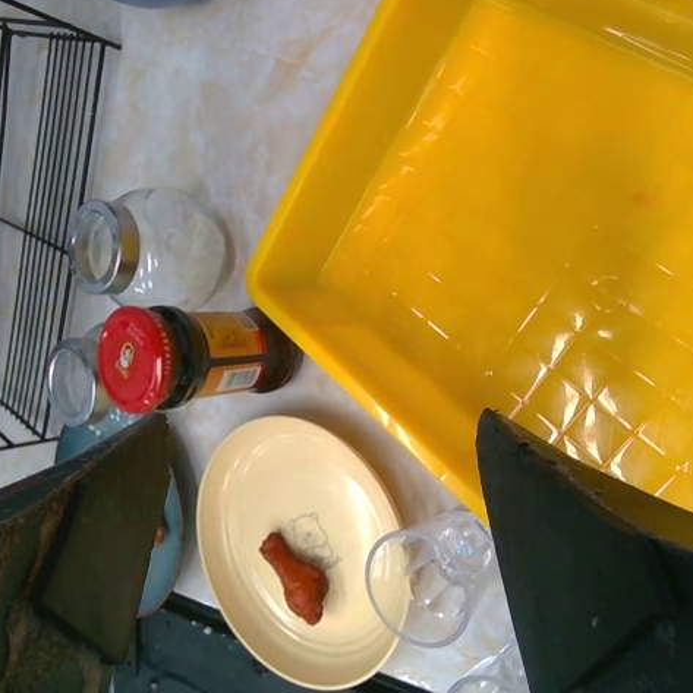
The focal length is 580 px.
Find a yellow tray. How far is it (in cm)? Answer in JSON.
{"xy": [539, 223], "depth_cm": 33.3}
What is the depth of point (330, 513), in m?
0.424
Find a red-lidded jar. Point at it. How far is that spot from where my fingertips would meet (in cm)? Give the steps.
Where the fingertips would meet: at (325, 424), depth ≈ 14.9 cm
Red-lidded jar: at (166, 356), depth ≈ 33.3 cm
Forward = object depth − fingertip depth = 33.3 − 14.9 = 18.4 cm
Right of the fingertips ≈ -9.7 cm
Down from the fingertips ≈ -1.4 cm
Total distance = √(forward² + right² + down²) = √(18.4² + (-9.7)² + (-1.4)²) = 20.8 cm
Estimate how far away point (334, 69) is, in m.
0.413
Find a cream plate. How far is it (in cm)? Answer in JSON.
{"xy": [283, 476], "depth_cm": 44.7}
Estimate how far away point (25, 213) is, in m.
0.665
